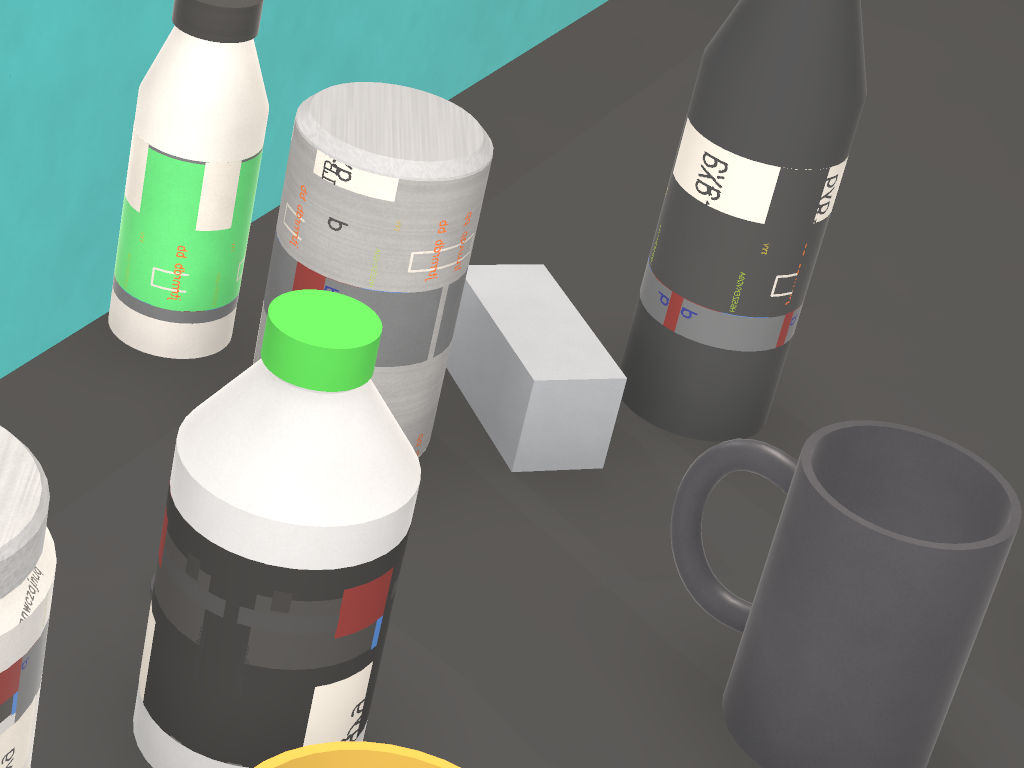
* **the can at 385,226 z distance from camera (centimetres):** 73.6
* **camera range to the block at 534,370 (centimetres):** 80.1
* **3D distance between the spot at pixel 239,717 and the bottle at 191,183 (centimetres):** 24.0
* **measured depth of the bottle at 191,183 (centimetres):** 79.7
